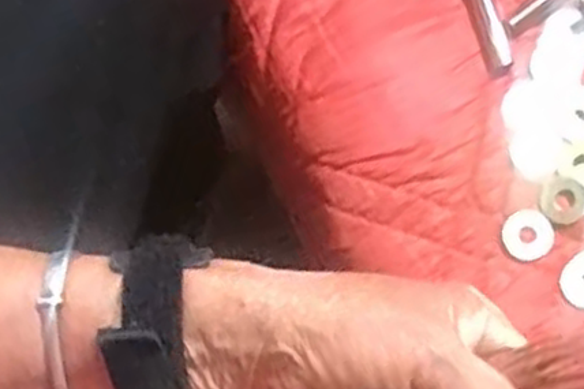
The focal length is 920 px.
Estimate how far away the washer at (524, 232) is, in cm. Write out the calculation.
Opposite edges: (500, 235), (555, 235)
True span: about 2.5 cm
Span in the image = 555 - 500 = 55 px
Distance from the camera = focal length * true span / span in the image = 920 * 2.5 / 55 = 41.8 cm
